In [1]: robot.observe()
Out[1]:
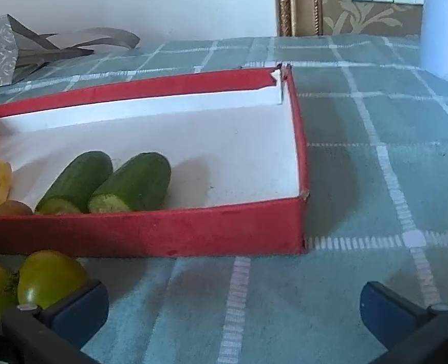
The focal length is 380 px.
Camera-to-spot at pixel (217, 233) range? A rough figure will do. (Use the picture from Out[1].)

From where the picture was taken, the spot at pixel (217, 233) is about 7 inches away.

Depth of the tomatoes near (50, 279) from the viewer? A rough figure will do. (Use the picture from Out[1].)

The tomatoes near (50, 279) have a depth from the camera of 6 inches.

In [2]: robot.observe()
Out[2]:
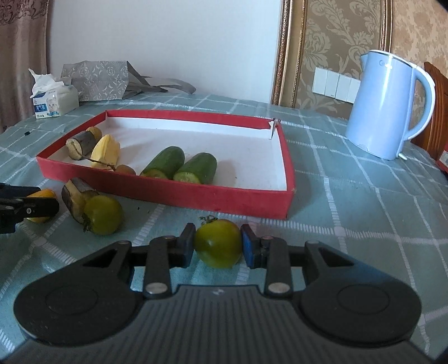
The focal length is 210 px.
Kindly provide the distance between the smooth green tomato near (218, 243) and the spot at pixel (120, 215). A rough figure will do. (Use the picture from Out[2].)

Going straight from the smooth green tomato near (218, 243) to the spot at pixel (120, 215) covers 4 inches.

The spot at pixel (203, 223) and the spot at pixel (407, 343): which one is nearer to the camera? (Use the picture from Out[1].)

The spot at pixel (203, 223) and the spot at pixel (407, 343) differ in depth, and the closer of them is the spot at pixel (407, 343).

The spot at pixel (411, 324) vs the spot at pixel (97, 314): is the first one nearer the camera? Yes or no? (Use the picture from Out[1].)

yes

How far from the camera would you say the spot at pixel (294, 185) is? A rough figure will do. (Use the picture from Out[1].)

The z-distance from the camera to the spot at pixel (294, 185) is 9 inches.

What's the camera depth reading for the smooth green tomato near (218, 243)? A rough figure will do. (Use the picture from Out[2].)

In camera coordinates, the smooth green tomato near (218, 243) has a depth of 5 inches.

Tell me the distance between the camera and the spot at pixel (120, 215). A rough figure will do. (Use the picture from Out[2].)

From the lens, the spot at pixel (120, 215) is about 6 inches away.

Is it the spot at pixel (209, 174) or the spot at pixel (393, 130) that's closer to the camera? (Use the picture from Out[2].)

Between the spot at pixel (209, 174) and the spot at pixel (393, 130), the one that comes first in depth is the spot at pixel (209, 174).

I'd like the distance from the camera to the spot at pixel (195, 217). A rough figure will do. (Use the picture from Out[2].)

In camera coordinates, the spot at pixel (195, 217) has a depth of 7 inches.

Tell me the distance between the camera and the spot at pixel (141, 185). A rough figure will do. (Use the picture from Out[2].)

The spot at pixel (141, 185) is at a depth of 7 inches.

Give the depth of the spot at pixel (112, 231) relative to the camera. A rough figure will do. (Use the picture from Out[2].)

Measured from the camera, the spot at pixel (112, 231) is 6 inches away.

